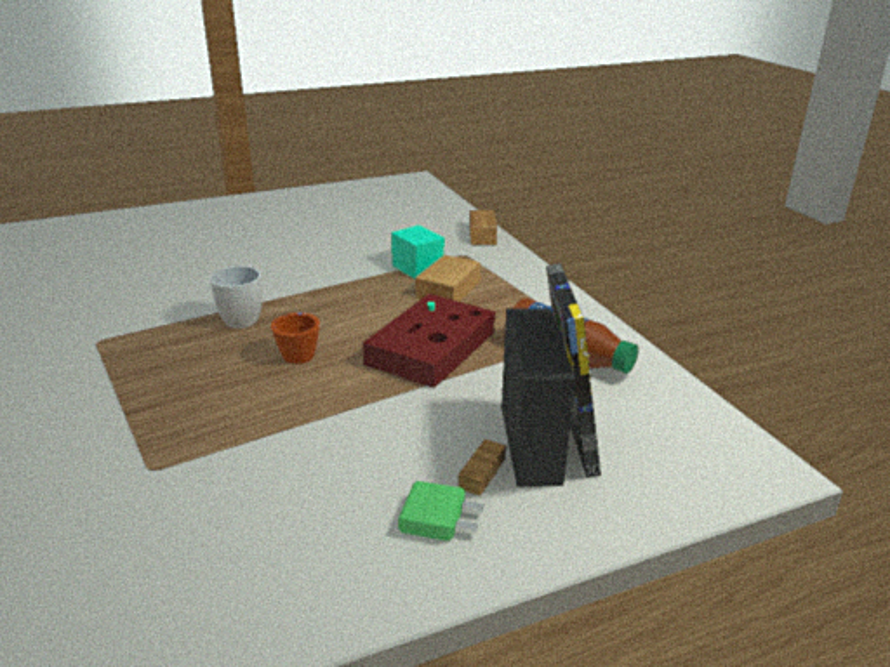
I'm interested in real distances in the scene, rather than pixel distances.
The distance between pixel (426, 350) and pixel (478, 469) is 17.1 cm.
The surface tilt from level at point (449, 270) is 0 degrees.
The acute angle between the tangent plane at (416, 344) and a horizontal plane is 0 degrees.
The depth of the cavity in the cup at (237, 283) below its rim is 4.9 cm.
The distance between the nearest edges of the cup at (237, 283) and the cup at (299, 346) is 5.5 cm.
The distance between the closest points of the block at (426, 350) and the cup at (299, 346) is 4.6 cm.
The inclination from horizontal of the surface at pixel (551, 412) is 90 degrees.
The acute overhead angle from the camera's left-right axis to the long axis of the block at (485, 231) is 89 degrees.
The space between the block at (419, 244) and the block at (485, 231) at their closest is 7.9 cm.
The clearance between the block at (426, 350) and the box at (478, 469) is 10.5 cm.
